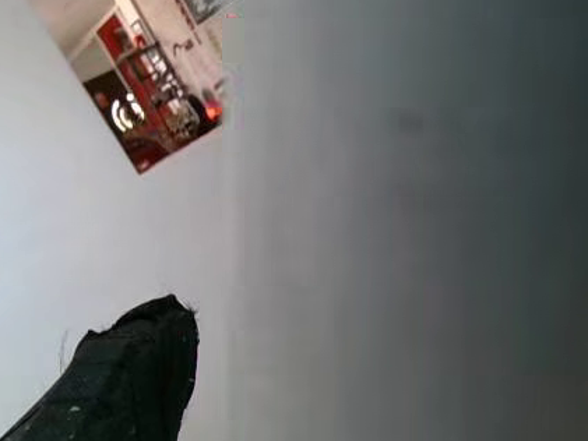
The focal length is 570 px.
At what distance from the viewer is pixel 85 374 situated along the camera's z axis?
7.5 cm

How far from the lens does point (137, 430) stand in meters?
0.07

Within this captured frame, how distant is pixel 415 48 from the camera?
5.0cm

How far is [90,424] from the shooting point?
0.220 ft

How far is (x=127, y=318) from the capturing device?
0.307 ft
